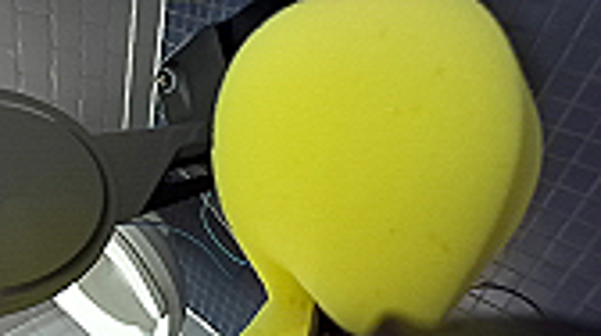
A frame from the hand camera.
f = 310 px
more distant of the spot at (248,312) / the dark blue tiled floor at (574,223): The spot at (248,312)
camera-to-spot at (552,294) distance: 26.8 inches
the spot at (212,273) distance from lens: 45.2 inches
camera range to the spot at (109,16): 41.3 inches
